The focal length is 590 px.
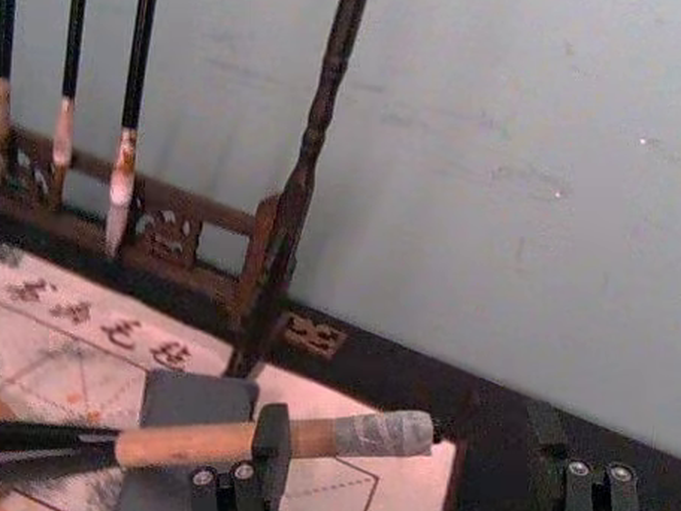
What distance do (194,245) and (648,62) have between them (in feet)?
0.987

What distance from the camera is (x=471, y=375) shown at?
45.1cm

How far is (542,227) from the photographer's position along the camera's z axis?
0.406m

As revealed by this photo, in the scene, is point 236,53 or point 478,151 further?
point 236,53

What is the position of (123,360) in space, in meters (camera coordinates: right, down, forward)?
(-0.132, 0.064, 0.369)

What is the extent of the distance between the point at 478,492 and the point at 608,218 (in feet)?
0.650

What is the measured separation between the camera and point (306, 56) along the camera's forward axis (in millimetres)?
416

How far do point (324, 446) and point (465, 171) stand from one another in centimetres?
25.8

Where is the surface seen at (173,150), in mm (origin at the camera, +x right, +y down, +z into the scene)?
(-132, -85, 477)

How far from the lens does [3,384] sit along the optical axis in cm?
32.8

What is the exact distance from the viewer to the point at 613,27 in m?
0.347

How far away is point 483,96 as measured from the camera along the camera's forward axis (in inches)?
15.23

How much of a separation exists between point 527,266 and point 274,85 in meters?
0.228

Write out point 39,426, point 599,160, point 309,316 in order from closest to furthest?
point 39,426 → point 599,160 → point 309,316

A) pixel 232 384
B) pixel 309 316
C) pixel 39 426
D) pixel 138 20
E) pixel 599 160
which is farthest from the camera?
pixel 309 316

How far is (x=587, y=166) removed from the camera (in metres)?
0.382

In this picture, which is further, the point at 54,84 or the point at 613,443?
the point at 54,84

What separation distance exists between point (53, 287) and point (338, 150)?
0.715 feet

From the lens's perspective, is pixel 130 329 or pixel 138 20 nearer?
pixel 138 20

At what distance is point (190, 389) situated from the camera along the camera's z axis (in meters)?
0.270

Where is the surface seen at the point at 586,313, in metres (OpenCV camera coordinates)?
(0.179, 0.042, 0.417)

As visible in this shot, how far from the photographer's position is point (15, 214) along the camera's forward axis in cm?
38.3

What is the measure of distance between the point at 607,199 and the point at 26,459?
0.354 meters
